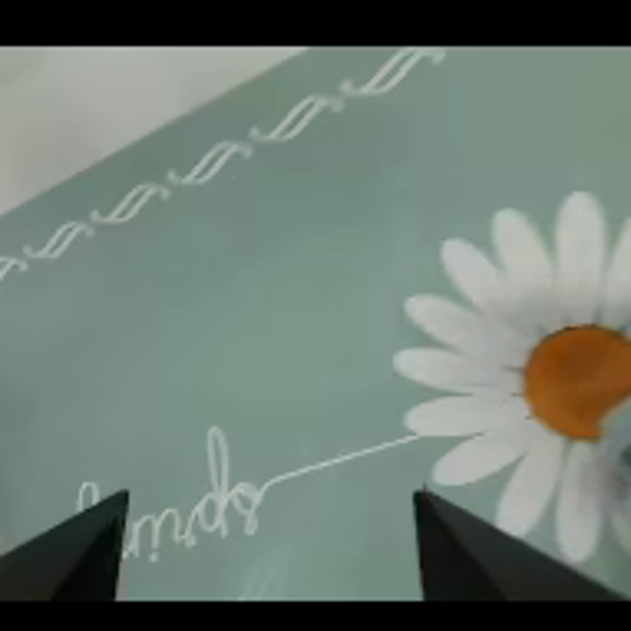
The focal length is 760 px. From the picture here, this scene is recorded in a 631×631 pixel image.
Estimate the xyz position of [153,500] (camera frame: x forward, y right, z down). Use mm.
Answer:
(318, -70, 80)

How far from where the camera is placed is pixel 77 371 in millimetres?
315

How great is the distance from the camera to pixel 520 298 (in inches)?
10.48

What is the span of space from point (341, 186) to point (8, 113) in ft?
0.454

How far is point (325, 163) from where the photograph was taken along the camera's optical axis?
0.275 meters

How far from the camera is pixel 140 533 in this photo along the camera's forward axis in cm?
32.3

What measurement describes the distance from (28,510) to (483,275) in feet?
0.743

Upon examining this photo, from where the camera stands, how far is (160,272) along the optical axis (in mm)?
298

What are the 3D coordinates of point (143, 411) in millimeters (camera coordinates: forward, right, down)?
(311, -72, 40)

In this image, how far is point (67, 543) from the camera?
0.496 ft

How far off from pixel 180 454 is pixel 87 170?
0.396 ft

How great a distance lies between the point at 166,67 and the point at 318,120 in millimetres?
61

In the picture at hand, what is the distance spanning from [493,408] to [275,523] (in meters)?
0.100

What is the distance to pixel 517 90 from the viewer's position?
0.256 meters

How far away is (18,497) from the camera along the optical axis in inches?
13.21

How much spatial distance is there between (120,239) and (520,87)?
15.6 cm

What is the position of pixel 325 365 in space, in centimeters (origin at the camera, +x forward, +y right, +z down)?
(28.8, 0.4, 1.9)

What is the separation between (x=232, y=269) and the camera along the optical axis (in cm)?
29.0
